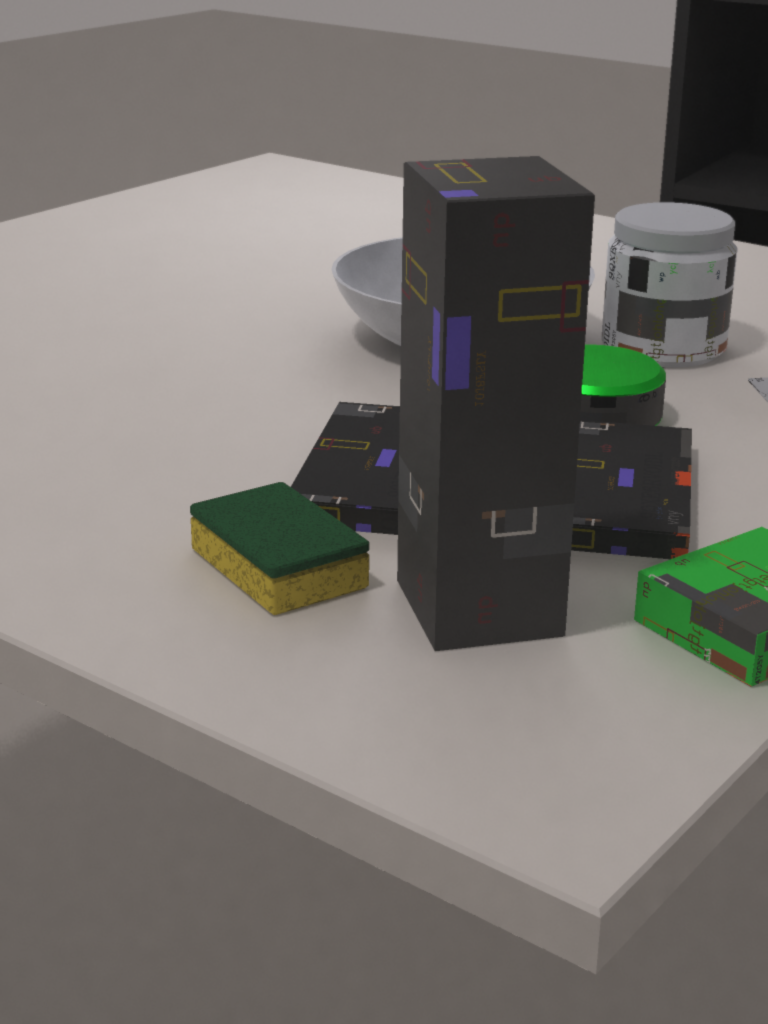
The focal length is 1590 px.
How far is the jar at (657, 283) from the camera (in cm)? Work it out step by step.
Physical size ≈ 8.6 cm
Endpoints: (606, 279), (732, 289)
Apparent size = √((732 − 606)² + (289 − 279)²) = 126 px
Distance = focal length × physical size / apparent size = 1590 × 8.6 / 126 = 108.5 cm
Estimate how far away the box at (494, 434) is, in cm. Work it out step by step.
Physical size ≈ 22.3 cm
Endpoints: (491, 644), (499, 158)
Apparent size = √((499 − 491)² + (644 − 158)²) = 486 px
Distance = focal length × physical size / apparent size = 1590 × 22.3 / 486 = 73.0 cm
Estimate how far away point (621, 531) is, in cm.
82.9
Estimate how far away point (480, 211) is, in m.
0.656
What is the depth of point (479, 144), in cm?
451.9
